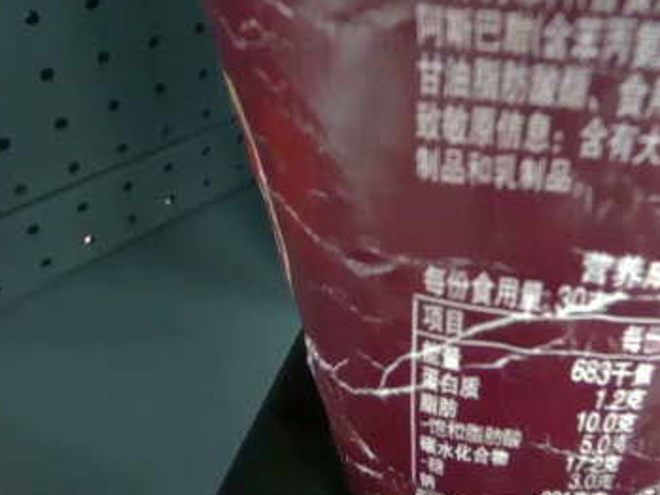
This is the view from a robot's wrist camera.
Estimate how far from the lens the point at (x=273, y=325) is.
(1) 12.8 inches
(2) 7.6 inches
(1) 12.8 inches

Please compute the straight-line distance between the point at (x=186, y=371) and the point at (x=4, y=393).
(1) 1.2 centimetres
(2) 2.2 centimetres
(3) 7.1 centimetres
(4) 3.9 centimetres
(3) 7.1 centimetres

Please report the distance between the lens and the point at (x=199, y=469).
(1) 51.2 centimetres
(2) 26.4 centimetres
(2) 26.4 centimetres

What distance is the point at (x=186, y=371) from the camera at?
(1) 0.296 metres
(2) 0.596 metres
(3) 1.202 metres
(1) 0.296 metres

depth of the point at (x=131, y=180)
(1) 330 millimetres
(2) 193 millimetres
(1) 330 millimetres

